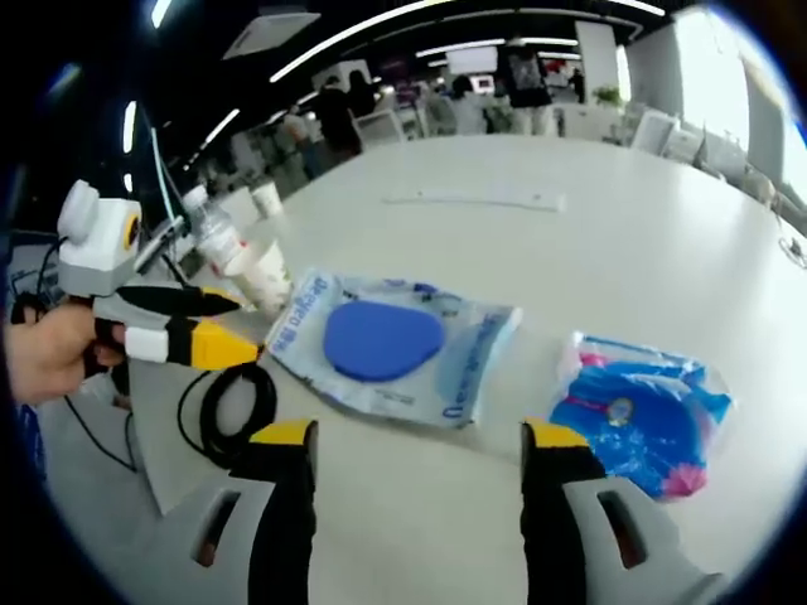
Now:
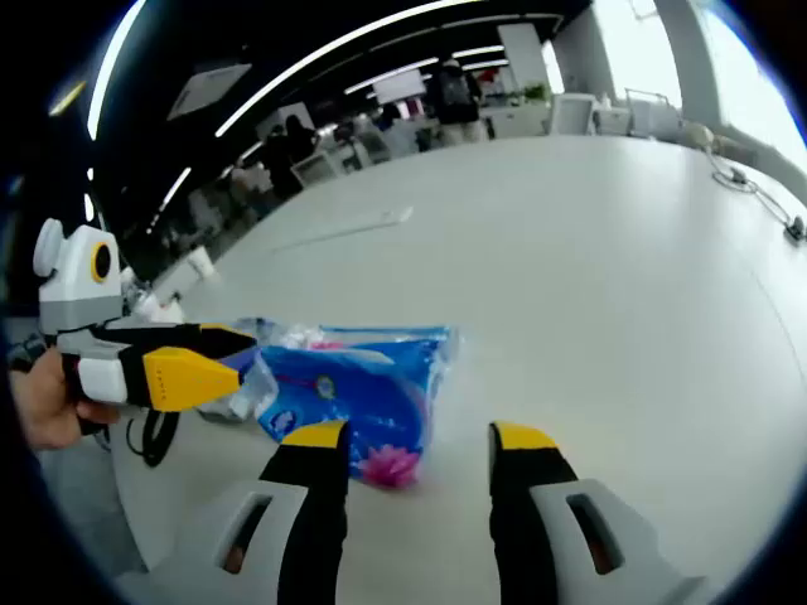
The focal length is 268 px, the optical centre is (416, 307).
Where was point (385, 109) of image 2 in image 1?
[456, 79]
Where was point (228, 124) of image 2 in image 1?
[285, 71]
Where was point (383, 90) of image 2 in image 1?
[456, 61]
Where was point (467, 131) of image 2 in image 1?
[535, 117]
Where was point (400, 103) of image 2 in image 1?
[472, 77]
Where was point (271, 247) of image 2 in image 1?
[374, 197]
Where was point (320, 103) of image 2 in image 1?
[388, 63]
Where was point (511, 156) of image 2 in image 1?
[626, 169]
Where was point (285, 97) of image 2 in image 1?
[347, 53]
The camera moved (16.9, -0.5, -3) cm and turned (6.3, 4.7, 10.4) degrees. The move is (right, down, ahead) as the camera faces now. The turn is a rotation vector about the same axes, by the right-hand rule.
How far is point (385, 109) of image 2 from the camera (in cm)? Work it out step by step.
Same point in image 1: (456, 79)
Lens distortion: too large to triangulate
Depth by eye ≈ 234.6 cm
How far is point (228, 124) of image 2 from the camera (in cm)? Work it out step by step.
Same point in image 1: (285, 71)
Lens distortion: too large to triangulate
Depth by eye ≈ 306.9 cm
